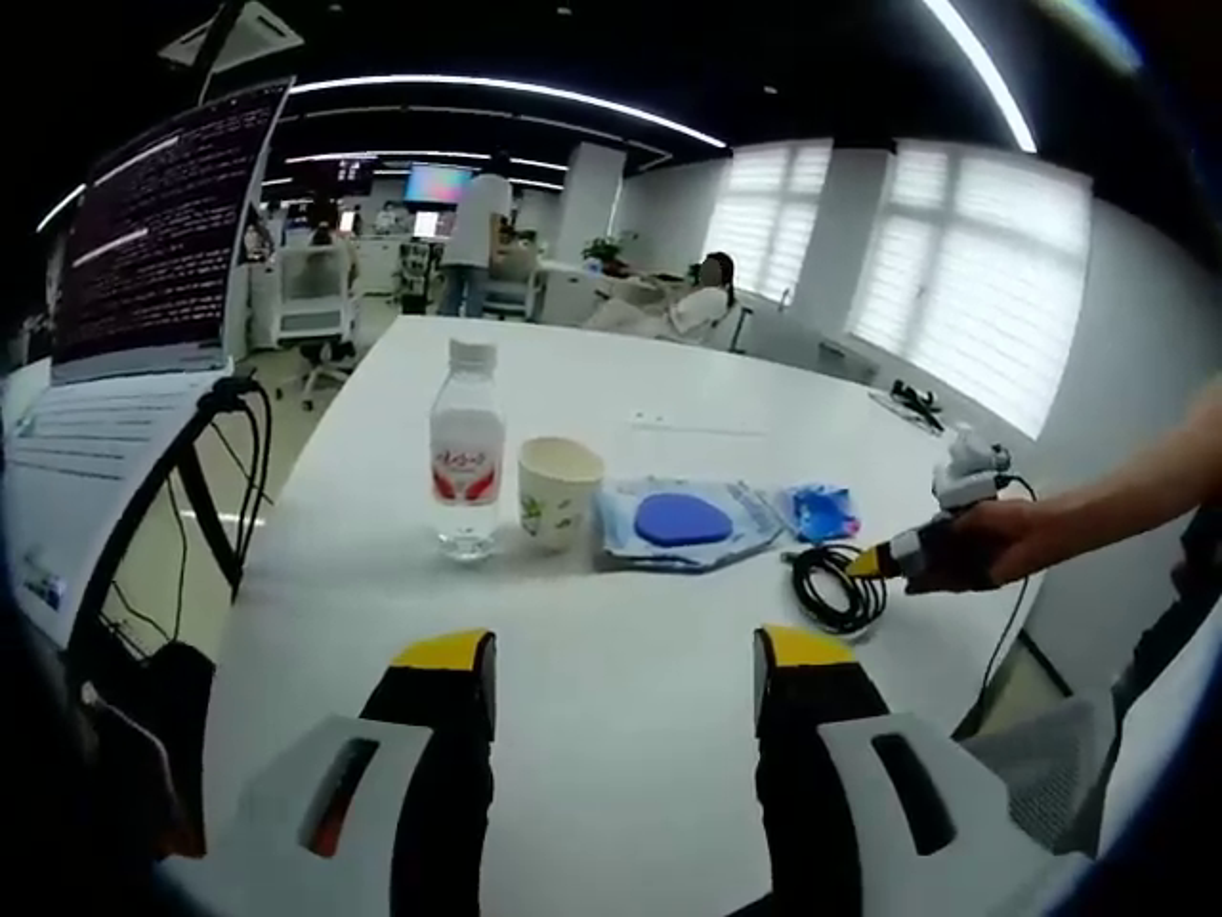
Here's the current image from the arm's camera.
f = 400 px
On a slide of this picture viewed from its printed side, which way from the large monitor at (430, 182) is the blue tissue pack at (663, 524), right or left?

right

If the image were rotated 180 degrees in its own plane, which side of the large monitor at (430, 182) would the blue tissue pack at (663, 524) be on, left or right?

left

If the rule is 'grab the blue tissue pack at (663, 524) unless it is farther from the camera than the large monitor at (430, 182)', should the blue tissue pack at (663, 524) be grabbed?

yes

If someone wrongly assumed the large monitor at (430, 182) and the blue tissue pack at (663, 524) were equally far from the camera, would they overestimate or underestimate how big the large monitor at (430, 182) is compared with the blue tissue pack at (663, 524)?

underestimate

